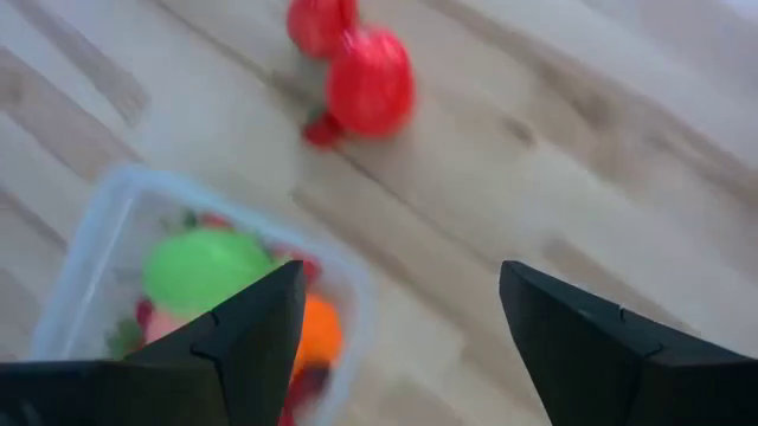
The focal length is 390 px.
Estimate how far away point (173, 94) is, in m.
0.283
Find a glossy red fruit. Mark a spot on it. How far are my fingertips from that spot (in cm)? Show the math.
Where the fingertips would meet: pixel (414, 277), depth ≈ 10.9 cm
Glossy red fruit: pixel (320, 18), depth ≈ 23.3 cm
Forward = object depth - fingertip depth = 23.3 - 10.9 = 12.4 cm
Right of the fingertips ≈ -4.5 cm
Down from the fingertips ≈ -13.6 cm
Distance = √(forward² + right² + down²) = √(12.4² + (-4.5)² + (-13.6)²) = 18.9 cm
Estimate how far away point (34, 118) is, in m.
0.297
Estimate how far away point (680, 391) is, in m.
0.053
